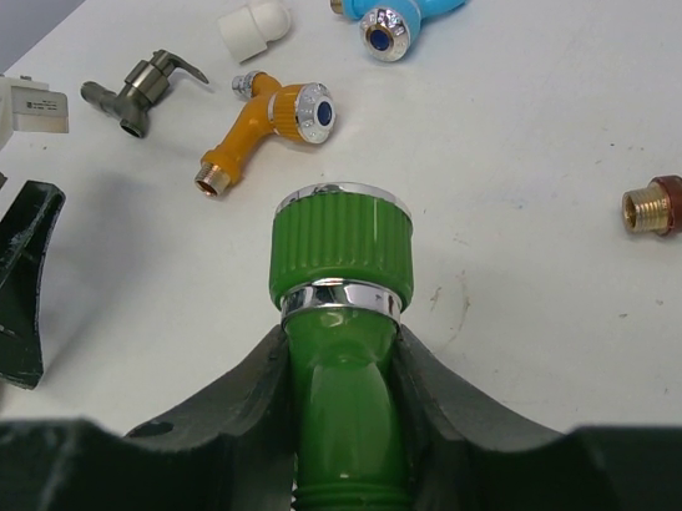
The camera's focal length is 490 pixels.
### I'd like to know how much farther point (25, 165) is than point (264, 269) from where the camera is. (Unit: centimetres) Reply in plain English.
Roughly 15.2 cm farther from the camera.

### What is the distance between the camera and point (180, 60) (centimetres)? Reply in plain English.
That's 41.4 cm.

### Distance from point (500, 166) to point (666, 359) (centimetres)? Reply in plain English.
approx 13.3 cm

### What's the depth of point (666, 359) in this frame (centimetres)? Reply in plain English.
I'd estimate 19.9 cm.

